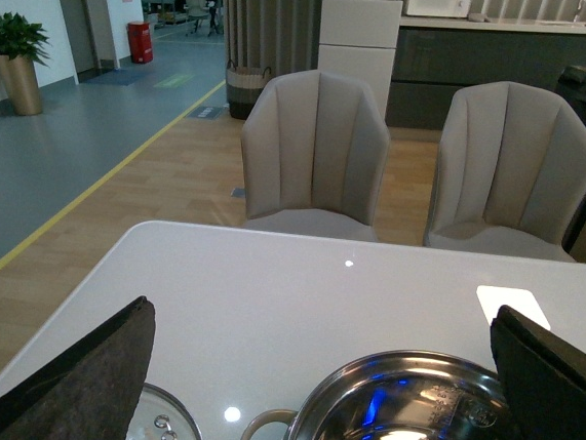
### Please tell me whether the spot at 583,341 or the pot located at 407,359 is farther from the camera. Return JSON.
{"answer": "spot at 583,341"}

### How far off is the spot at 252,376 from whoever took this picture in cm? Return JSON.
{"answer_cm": 52}

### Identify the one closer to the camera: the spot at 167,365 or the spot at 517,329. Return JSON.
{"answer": "spot at 517,329"}

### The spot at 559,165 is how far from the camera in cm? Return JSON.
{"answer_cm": 126}

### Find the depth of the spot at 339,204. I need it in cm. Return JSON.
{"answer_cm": 148}

